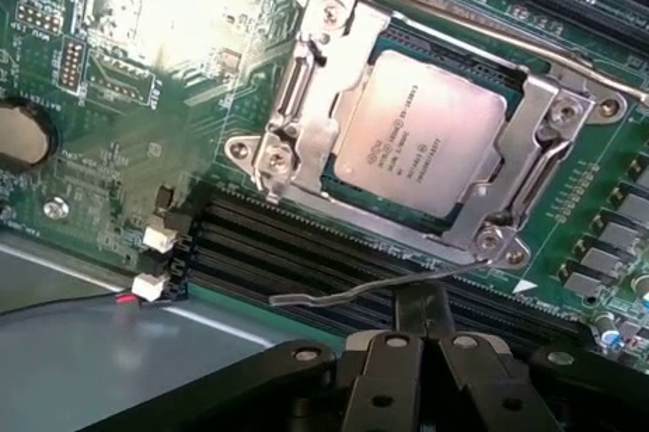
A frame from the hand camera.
* **closest between the thin socket lever and the cpu:** the cpu
* **the cpu aperture needed:** 1.7 inches
* **the green motherboard at pixel column 152, row 11 → the thin socket lever at pixel column 349, row 293 length:** 4.2 inches
